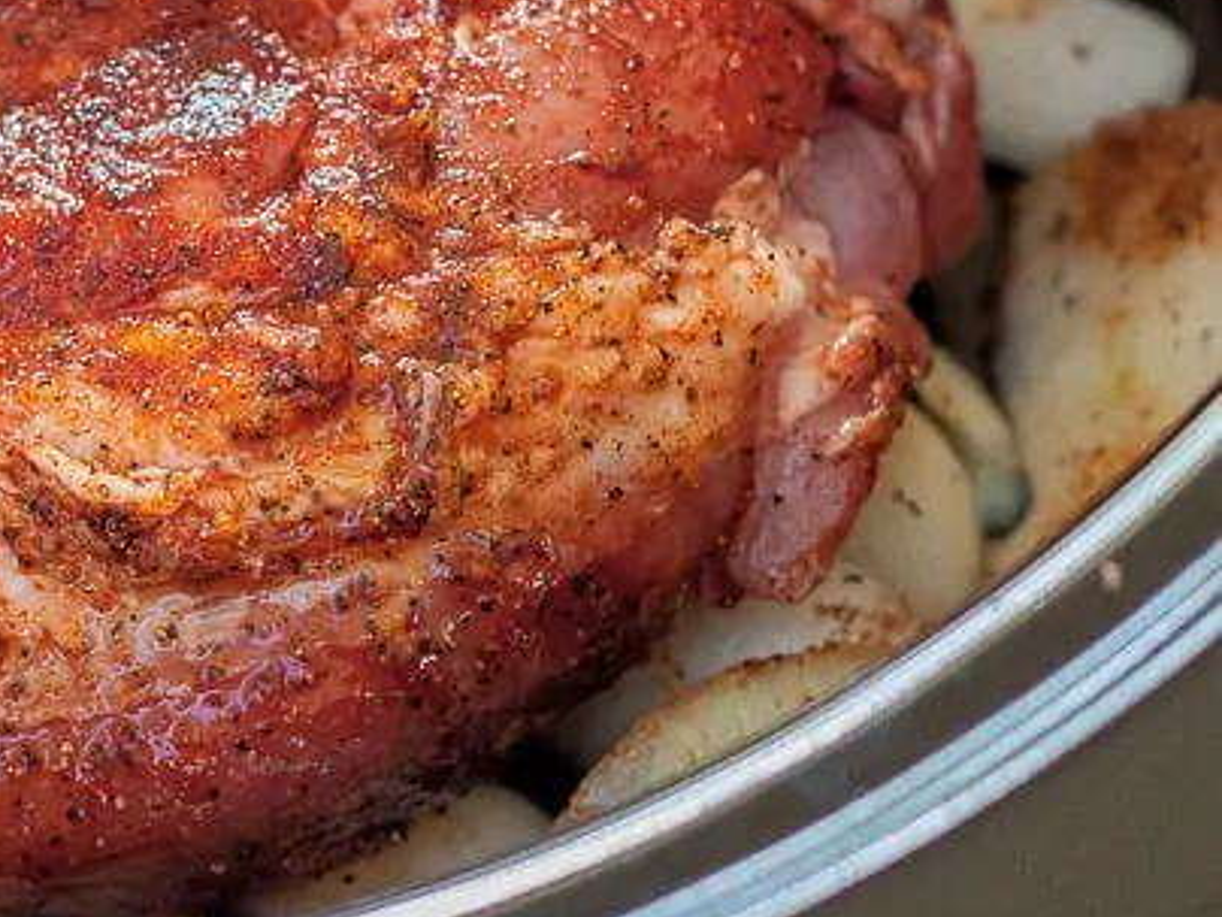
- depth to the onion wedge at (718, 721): 492 mm
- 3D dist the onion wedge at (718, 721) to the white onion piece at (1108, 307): 106 mm
